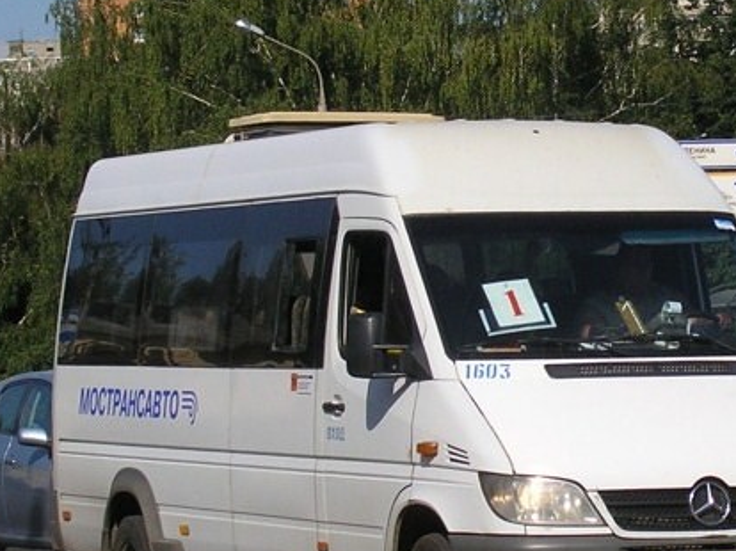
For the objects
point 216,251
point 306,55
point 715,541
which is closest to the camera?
point 715,541

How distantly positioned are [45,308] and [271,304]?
53790 mm

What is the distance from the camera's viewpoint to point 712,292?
42.3 feet

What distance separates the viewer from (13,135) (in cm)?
7096

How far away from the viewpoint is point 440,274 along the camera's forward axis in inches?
501

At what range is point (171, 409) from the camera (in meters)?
15.2

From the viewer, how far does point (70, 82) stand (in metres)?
62.2

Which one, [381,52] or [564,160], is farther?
[381,52]

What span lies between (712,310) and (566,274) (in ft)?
2.34

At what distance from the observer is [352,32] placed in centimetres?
5988

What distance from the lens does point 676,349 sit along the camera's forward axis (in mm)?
12451

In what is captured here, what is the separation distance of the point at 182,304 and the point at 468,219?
284 centimetres

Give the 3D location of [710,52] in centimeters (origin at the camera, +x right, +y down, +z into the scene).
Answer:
(934, -609, 7484)

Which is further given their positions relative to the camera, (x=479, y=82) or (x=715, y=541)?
(x=479, y=82)

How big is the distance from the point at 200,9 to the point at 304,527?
1865 inches

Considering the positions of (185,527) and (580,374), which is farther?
(185,527)

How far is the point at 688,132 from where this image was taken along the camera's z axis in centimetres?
6949

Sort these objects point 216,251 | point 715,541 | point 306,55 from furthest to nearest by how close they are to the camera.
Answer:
point 306,55 → point 216,251 → point 715,541

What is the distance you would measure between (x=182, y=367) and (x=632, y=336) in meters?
3.43

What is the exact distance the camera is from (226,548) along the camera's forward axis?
1447 cm

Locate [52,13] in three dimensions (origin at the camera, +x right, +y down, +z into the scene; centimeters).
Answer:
(-749, -624, 6595)

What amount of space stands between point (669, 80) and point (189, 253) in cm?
5014

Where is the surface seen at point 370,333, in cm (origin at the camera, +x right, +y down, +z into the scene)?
(1, 26, 1254)
